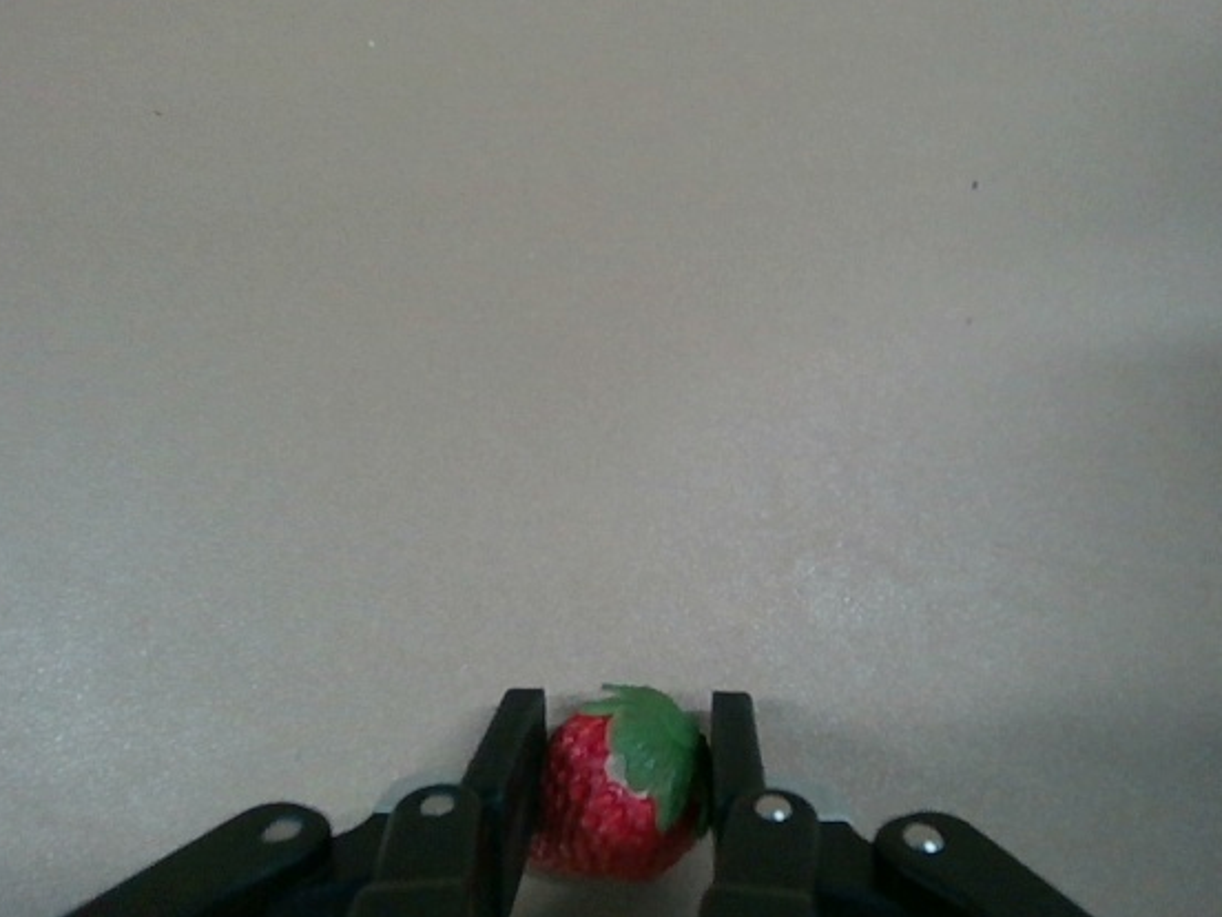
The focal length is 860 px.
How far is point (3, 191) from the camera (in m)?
0.188
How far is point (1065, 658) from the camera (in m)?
0.175
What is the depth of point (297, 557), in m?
0.168
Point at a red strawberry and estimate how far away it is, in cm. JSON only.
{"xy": [625, 771], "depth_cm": 13.5}
